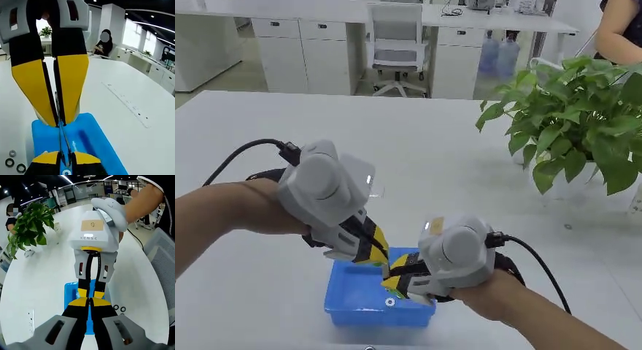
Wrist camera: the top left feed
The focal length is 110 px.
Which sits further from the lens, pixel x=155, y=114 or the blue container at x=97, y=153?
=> I'd go with pixel x=155, y=114.
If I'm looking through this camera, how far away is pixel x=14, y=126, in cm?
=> Depth: 20 centimetres.
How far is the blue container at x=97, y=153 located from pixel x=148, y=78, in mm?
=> Somewhere around 841 millimetres.
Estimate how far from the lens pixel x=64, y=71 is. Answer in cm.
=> The camera is 7 centimetres from pixel x=64, y=71.
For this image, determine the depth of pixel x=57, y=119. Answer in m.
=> Roughly 0.07 metres.
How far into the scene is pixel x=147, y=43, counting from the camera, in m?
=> It's about 5.25 metres away.
